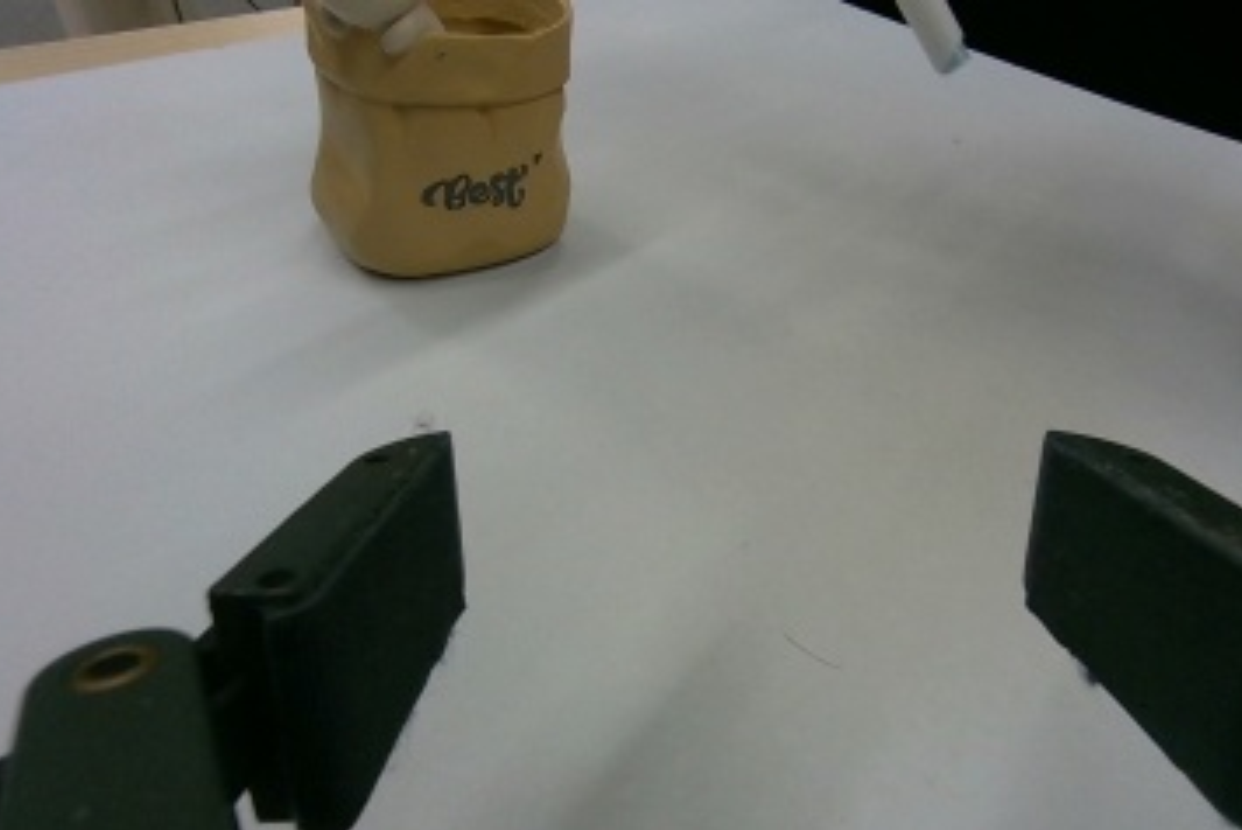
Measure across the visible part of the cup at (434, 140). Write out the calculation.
True size ≈ 7.3 cm
Endpoints: (320, 140), (561, 140)
Size in the image = 561 - 320 = 241 px
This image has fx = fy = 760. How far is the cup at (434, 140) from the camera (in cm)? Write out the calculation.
Depth = focal length · true size / size in the image = 760 · 7.3 / 241 = 23.0 cm
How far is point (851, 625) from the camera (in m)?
0.180
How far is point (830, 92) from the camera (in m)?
0.432
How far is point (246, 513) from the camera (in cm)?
17.9
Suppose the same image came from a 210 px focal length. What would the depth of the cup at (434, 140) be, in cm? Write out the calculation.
Depth = focal length · true size / size in the image = 210 · 7.3 / 241 = 6.4 cm
